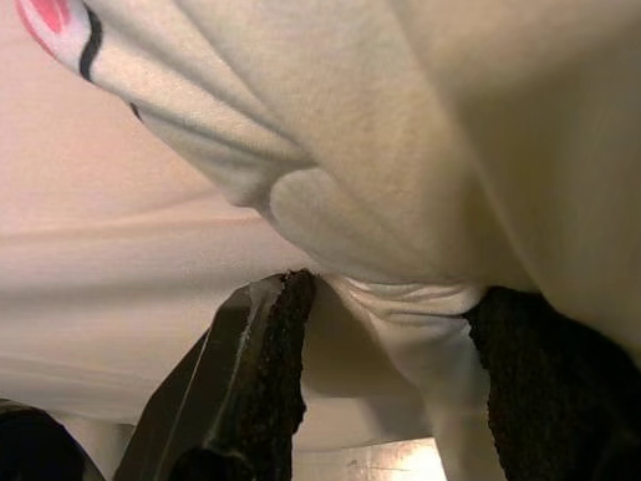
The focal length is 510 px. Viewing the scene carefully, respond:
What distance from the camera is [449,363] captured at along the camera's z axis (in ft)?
0.338

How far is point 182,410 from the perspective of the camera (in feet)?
0.214

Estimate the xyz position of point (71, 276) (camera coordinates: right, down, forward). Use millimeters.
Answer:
(-53, 8, 110)

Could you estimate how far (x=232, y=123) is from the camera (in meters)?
0.063

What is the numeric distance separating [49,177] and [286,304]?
0.202ft

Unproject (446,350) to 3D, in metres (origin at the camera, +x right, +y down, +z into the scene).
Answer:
(0.025, 0.022, 0.101)

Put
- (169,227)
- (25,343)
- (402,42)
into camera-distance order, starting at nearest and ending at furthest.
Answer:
(402,42) < (169,227) < (25,343)

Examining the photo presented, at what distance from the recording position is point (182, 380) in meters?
0.070

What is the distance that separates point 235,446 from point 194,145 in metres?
0.039

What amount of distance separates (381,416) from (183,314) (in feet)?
0.194

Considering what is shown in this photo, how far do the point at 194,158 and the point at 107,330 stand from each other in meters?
0.066

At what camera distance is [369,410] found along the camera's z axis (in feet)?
0.433

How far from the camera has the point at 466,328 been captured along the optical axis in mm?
98

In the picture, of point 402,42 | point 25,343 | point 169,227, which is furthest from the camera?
point 25,343

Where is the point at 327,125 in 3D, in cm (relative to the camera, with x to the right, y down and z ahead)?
(0.1, -1.3, 5.6)

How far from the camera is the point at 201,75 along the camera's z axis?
0.196 ft

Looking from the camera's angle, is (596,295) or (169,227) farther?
(169,227)

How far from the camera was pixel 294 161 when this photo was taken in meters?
0.064

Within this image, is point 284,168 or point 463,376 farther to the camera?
point 463,376

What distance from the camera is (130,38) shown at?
63mm

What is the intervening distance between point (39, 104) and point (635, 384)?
11.7 cm

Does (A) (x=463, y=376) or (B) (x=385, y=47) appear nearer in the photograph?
(B) (x=385, y=47)

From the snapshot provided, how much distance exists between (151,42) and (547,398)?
2.68 inches
